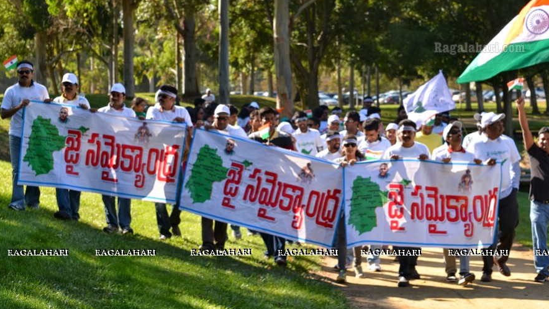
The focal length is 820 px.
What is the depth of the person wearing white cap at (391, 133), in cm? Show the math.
Endpoints: (393, 122), (391, 145)
Physical size ~ 36.9 cm
Size in the image = sqrt((393 - 391)**2 + (145 - 122)**2) = 23 px
Distance = focal length * physical size / size in the image = 820 * 36.9 / 23 = 1315.6 cm
